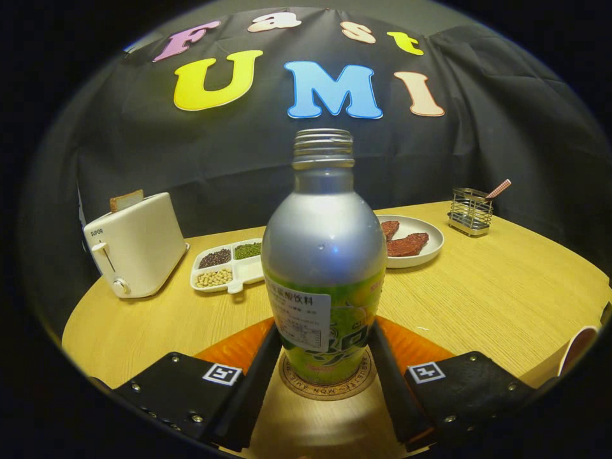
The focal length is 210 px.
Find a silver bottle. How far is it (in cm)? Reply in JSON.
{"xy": [323, 238], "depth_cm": 8.1}
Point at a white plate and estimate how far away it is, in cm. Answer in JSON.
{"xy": [411, 225], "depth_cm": 43.2}
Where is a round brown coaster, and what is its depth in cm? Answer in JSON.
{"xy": [360, 380], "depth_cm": 13.3}
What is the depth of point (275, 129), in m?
0.499
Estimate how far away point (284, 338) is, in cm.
11.3
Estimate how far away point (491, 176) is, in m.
0.625
